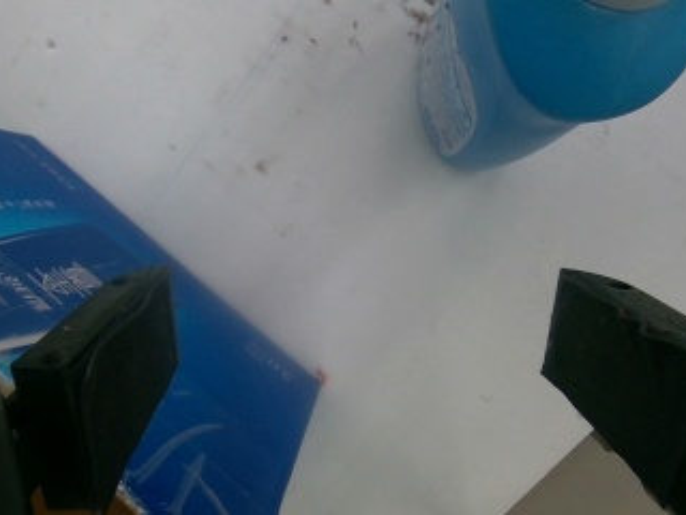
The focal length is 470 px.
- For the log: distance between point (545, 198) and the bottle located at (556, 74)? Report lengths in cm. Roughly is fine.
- 17 cm
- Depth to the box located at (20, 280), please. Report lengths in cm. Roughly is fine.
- 16 cm
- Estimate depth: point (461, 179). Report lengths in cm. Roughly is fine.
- 28 cm
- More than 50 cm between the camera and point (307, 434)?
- no
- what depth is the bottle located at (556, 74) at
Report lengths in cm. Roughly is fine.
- 11 cm
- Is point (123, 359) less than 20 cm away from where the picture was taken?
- yes
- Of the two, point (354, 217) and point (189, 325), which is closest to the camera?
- point (189, 325)
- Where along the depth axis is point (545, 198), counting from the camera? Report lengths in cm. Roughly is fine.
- 28 cm
